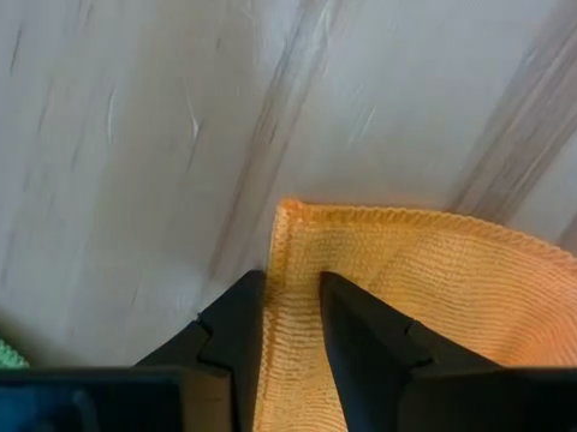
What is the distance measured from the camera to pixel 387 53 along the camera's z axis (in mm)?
80

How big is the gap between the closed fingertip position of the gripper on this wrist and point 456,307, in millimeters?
46

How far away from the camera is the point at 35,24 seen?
0.064m

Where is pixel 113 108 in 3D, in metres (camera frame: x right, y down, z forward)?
(-0.034, -0.021, 0.073)

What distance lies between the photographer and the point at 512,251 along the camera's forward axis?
0.350ft

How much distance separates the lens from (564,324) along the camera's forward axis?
0.116 m

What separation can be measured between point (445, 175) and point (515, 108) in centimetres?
2.0

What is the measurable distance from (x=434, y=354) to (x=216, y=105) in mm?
59

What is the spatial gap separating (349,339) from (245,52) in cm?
6.1

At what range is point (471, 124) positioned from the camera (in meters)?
0.090

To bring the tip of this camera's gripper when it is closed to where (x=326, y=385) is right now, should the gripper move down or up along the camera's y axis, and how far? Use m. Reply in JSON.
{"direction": "down", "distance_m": 0.031}

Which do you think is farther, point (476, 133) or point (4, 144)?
point (476, 133)

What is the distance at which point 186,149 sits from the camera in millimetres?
79

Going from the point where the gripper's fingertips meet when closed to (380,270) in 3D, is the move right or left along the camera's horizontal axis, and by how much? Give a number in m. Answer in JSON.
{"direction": "right", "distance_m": 0.023}

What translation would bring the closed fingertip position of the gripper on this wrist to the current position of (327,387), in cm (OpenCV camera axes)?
(1.1, 3.1, 0.7)

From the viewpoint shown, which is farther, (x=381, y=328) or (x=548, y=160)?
(x=548, y=160)

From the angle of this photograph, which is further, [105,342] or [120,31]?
[105,342]

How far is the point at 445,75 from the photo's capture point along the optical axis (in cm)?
8.4

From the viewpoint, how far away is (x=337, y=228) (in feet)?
0.312

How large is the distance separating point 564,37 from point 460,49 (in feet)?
0.075

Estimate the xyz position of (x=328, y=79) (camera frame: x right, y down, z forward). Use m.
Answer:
(0.008, -0.027, 0.079)

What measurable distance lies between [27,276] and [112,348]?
2.8cm

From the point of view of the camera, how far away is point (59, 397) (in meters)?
0.033

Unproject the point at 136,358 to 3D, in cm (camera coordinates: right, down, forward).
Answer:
(-4.0, 3.7, 9.8)

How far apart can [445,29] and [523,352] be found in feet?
0.310
